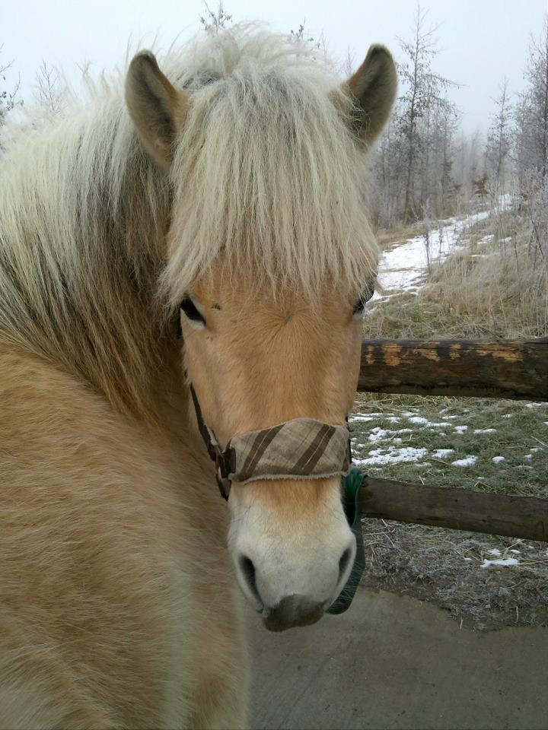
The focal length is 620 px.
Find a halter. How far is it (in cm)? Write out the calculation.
Pixel: (277, 452)
Edges: (207, 450), (350, 453)
Size in the image = √((350 − 207)² + (453 − 450)²) = 143 px
Actual size ≈ 17.0 cm
Distance = focal length × actual size ÷ size in the image = 620 × 17.0 ÷ 143 = 73.7 cm
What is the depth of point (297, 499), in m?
0.71
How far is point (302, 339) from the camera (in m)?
0.76
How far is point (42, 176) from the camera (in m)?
0.95
